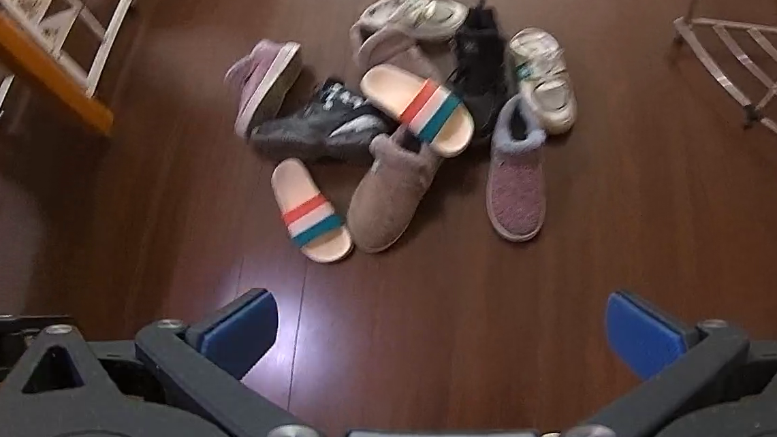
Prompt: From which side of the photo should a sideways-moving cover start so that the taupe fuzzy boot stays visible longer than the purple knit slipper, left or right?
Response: Right.

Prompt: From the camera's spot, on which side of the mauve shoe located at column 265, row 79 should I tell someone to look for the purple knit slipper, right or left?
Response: Right.

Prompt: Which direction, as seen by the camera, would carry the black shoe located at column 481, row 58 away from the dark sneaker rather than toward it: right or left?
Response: Right.

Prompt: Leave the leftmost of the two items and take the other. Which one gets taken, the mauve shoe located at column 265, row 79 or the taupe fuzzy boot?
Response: The taupe fuzzy boot.

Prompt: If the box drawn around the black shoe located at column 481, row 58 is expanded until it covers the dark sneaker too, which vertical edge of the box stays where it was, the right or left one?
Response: Right.

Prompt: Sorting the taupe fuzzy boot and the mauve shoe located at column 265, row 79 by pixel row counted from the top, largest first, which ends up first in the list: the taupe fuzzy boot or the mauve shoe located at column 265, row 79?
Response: The taupe fuzzy boot.

